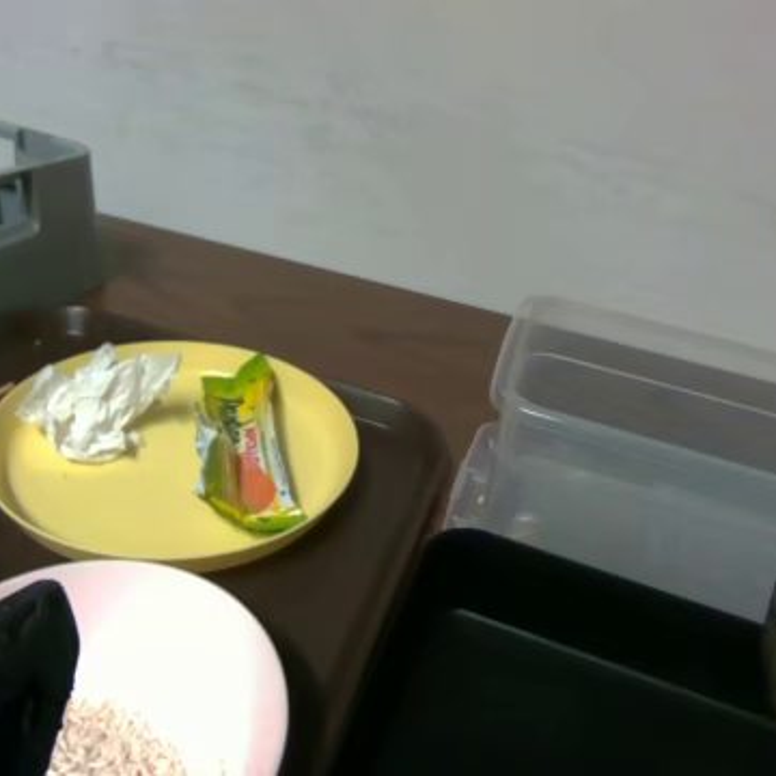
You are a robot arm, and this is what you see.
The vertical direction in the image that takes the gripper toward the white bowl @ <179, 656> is down.
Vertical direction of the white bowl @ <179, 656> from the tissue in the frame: down
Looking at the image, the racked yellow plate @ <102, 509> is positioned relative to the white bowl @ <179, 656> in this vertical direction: up.
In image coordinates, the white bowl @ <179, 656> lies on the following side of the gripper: left.
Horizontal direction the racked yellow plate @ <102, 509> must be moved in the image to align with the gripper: right.
